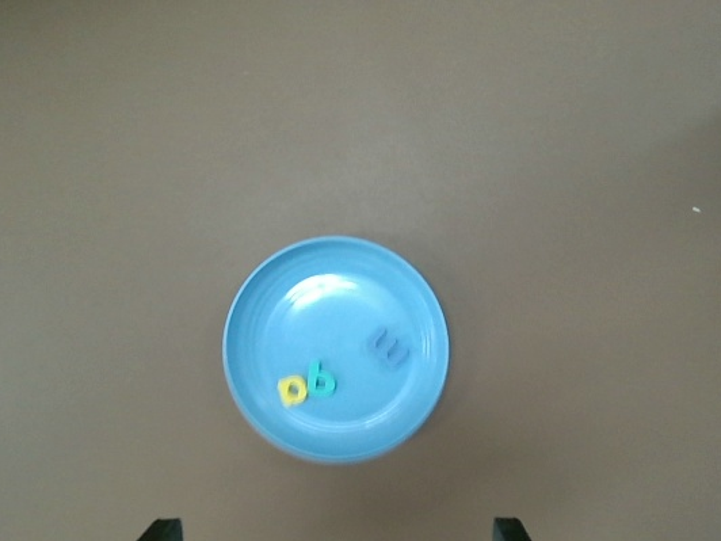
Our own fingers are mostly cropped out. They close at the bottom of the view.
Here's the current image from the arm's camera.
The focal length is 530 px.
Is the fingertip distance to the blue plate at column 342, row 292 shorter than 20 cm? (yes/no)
No
